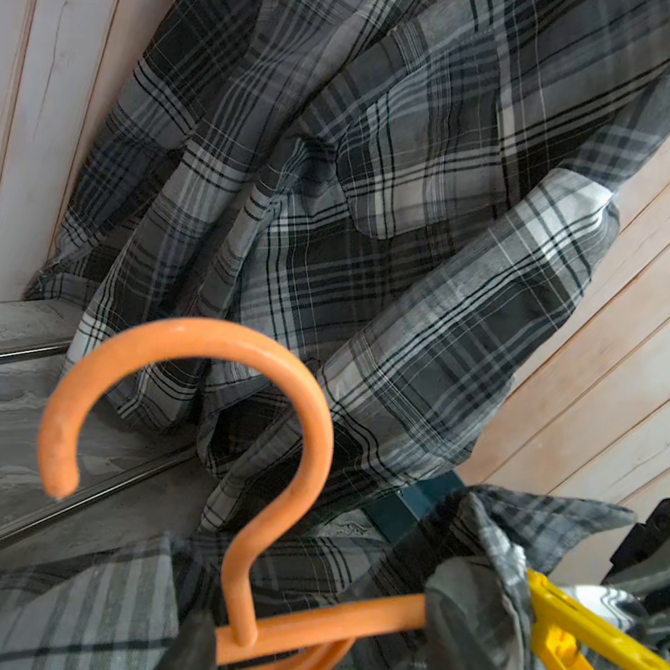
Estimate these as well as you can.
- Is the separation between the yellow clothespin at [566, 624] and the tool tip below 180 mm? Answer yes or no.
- yes
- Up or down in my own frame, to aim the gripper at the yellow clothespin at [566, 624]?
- down
